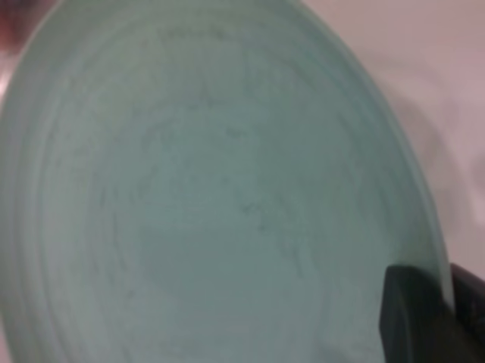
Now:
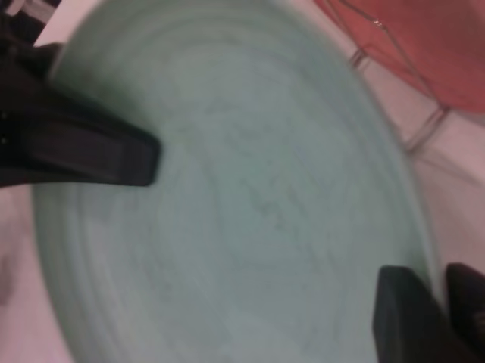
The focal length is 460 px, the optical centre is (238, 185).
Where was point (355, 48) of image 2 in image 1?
out of view
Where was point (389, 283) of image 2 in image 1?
on the gripper
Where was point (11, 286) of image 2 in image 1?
out of view
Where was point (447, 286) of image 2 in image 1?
on the gripper
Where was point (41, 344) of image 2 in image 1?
out of view
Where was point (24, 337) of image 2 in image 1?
out of view
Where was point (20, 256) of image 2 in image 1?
out of view
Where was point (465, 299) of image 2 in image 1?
on the gripper
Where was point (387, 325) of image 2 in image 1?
on the gripper
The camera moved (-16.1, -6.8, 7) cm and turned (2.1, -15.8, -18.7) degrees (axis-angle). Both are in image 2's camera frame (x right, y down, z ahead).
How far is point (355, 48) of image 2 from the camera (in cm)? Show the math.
Same point in image 1: out of view, so can't triangulate
Estimated depth: about 36.5 cm
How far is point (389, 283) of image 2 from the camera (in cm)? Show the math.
Same point in image 1: it moves with the camera, so can't triangulate
Estimated depth: about 11.1 cm
